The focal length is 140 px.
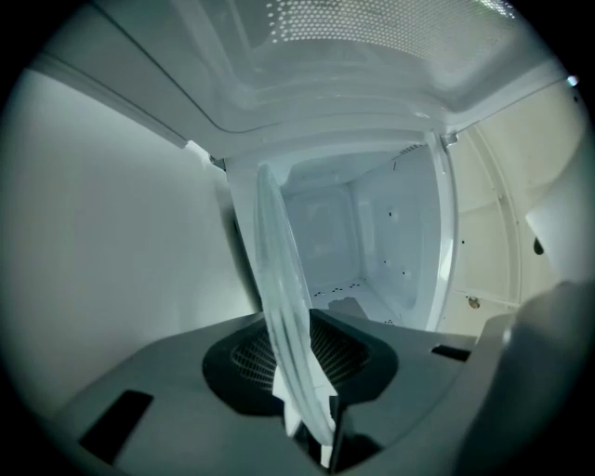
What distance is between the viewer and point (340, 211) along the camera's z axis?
14.12 inches

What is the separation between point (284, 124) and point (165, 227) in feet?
0.321

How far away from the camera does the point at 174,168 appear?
0.250 ft

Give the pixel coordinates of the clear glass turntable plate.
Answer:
(282,298)

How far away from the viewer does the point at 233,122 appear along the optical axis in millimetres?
61

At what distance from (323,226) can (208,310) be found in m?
0.327

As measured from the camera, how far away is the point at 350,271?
0.391 metres

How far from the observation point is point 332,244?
0.380m

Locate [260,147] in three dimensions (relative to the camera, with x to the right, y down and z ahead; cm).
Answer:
(-2.6, -7.0, 9.1)

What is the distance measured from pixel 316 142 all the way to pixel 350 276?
1.238 ft

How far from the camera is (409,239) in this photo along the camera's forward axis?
0.602 feet

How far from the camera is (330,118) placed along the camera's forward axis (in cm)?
7.3

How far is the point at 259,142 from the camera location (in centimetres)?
8.6

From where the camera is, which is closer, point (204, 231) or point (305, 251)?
point (204, 231)

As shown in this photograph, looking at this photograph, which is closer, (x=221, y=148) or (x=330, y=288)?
(x=221, y=148)

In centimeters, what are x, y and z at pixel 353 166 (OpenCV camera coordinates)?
(9.4, -12.0, 20.1)

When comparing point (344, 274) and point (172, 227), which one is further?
point (344, 274)

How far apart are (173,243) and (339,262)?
1.249 ft
